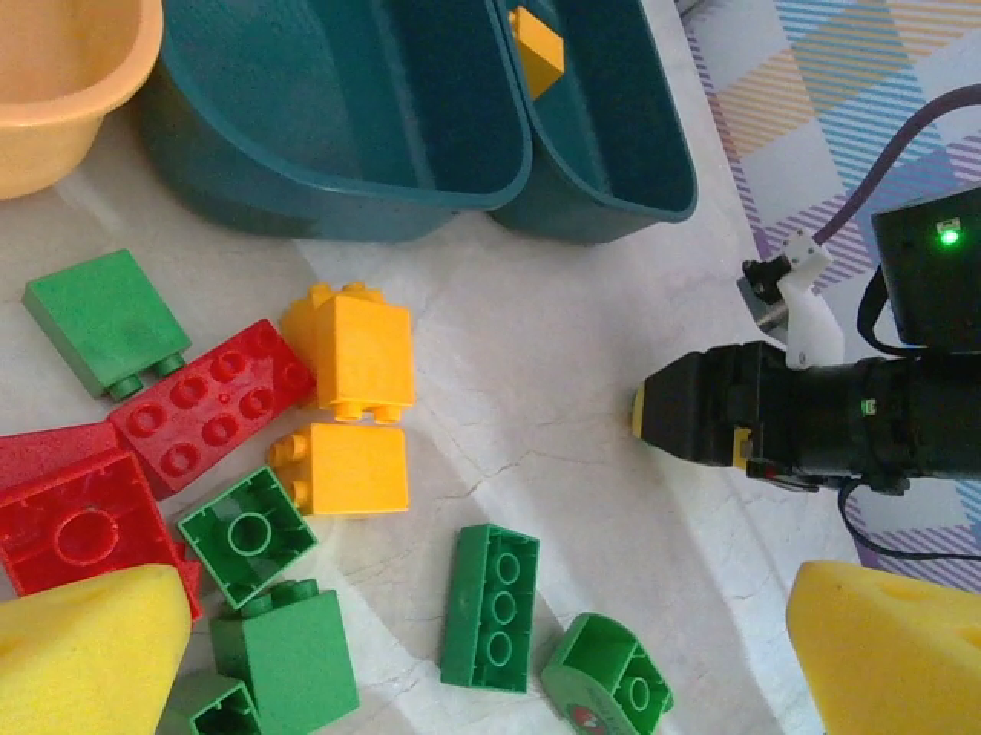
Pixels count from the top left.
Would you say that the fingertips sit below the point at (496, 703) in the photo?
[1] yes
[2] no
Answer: [2]
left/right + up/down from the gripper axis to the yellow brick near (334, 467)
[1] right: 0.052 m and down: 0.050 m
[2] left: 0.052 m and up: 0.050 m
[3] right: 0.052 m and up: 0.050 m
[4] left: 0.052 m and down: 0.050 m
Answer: [4]
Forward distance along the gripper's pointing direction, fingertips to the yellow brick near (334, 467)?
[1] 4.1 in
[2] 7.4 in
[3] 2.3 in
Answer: [1]
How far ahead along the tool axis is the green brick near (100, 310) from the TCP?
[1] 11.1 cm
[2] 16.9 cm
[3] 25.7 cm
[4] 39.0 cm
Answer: [1]
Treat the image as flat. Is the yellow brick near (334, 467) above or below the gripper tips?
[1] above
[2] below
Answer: [1]
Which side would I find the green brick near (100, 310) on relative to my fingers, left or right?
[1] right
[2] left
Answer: [2]
